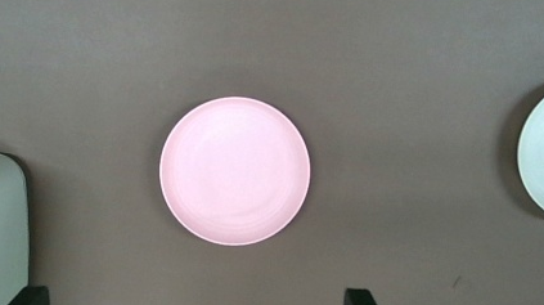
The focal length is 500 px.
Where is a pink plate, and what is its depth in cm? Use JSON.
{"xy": [233, 157], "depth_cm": 68.0}
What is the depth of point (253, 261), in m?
0.700
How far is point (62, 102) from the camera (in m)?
0.678
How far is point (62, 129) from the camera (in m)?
0.682
